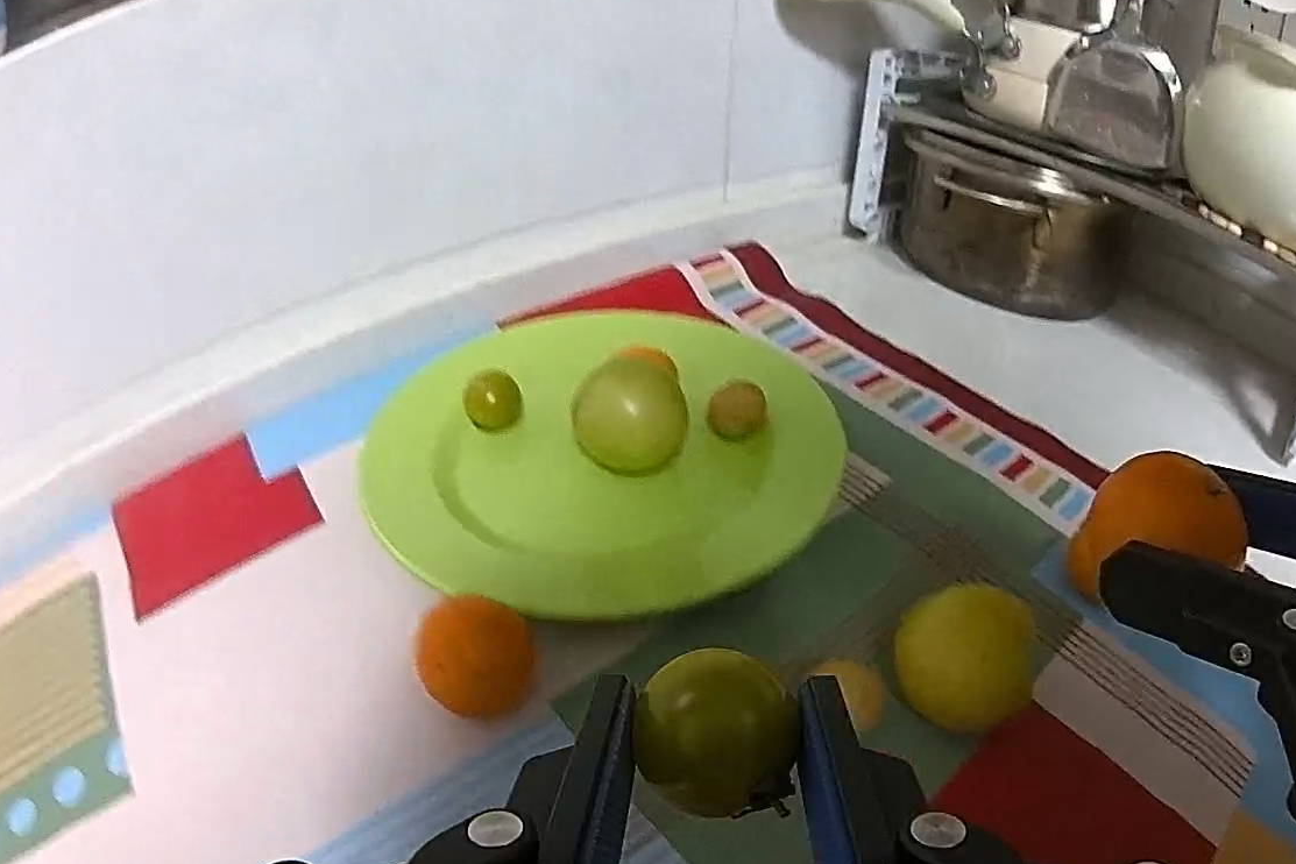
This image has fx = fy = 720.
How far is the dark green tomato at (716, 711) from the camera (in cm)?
11.4
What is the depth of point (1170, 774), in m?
0.215
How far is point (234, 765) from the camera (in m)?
0.201
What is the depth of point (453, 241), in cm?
37.0
